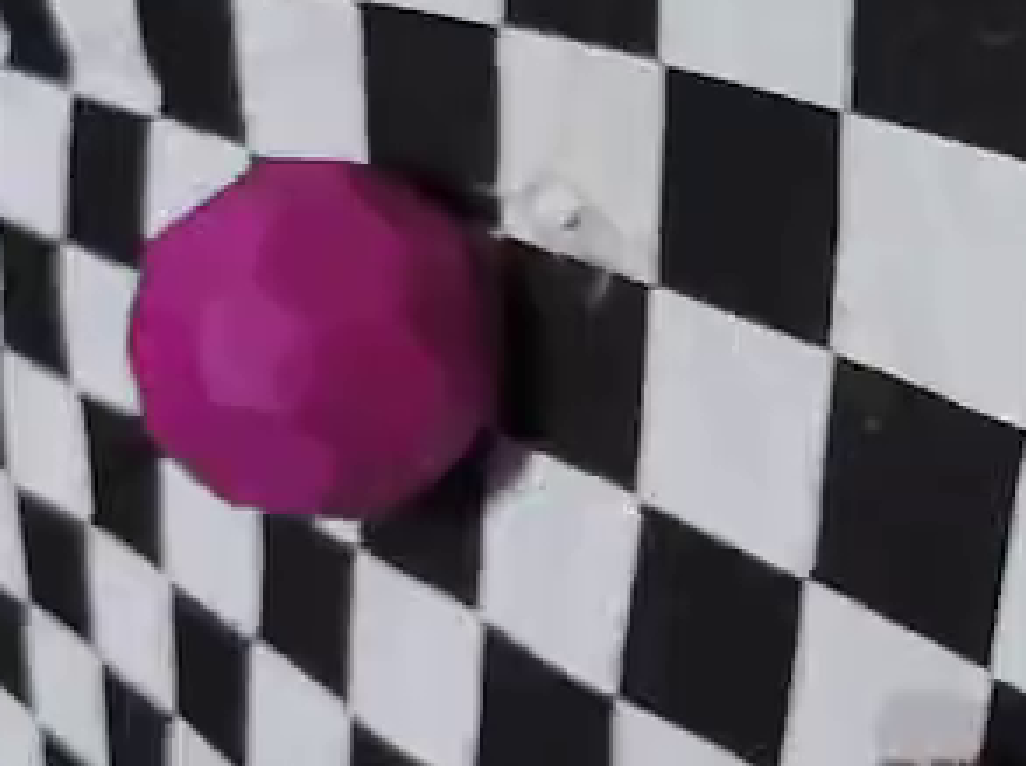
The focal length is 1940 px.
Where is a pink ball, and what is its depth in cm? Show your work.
Position in the image: (313, 327)
Edges: (131, 339), (491, 339)
Apparent size = 491 − 131 = 360 px
Real size ≈ 3.2 cm
Distance = focal length × real size / apparent size = 1940 × 3.2 / 360 = 17.2 cm
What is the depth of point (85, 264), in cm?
24.0
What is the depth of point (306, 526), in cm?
21.7
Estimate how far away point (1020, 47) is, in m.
0.127
